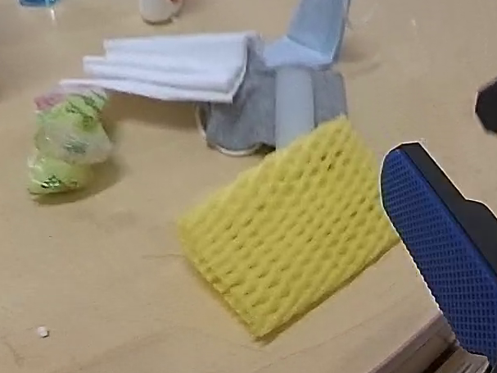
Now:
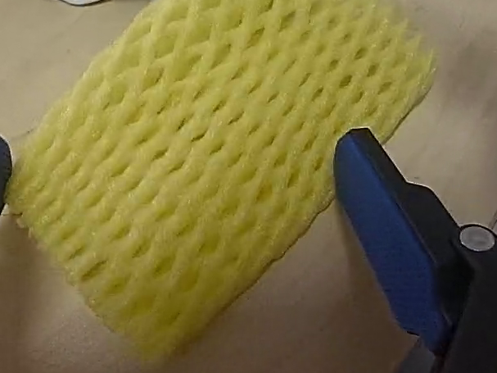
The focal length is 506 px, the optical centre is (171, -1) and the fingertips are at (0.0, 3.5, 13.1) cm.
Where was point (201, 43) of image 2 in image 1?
[298, 178]
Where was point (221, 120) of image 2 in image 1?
[303, 220]
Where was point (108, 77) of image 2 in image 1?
[249, 184]
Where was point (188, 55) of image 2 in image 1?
[291, 183]
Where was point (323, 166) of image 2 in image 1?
[363, 249]
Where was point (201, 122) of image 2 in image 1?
[293, 219]
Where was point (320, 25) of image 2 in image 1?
[358, 181]
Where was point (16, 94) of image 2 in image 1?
[187, 197]
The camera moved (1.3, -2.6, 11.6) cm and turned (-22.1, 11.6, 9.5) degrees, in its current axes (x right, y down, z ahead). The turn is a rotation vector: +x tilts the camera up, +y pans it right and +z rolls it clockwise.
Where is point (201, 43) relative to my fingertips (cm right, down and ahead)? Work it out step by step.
In image 1: (298, 178)
Lens distortion: too large to triangulate
Estimated depth ≈ 12.2 cm
Right of the camera = (x - centre x) × depth / focal length = (201 - 171) × 12.2 / 506 = 0.7 cm
Down from the camera = (y - centre y) × depth / focal length = (43 - (-1)) × 12.2 / 506 = 1.1 cm
Offset = (right, down, depth) - fingertips = (0.7, 1.1, 12.2) - (0.0, 3.5, 13.1) = (0.7, -2.4, -0.9) cm
Would closing now pinch that exact spot? no
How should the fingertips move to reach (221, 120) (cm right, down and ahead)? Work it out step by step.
In image 1: (303, 220)
Lens distortion: too large to triangulate
Estimated depth ≈ 11.5 cm
Right of the camera = (x - centre x) × depth / focal length = (221 - 171) × 11.5 / 506 = 1.1 cm
Down from the camera = (y - centre y) × depth / focal length = (120 - (-1)) × 11.5 / 506 = 2.8 cm
Offset = (right, down, depth) - fingertips = (1.1, 2.8, 11.5) - (0.0, 3.5, 13.1) = (1.1, -0.7, -1.6) cm
Would closing now pinch that exact spot? maybe
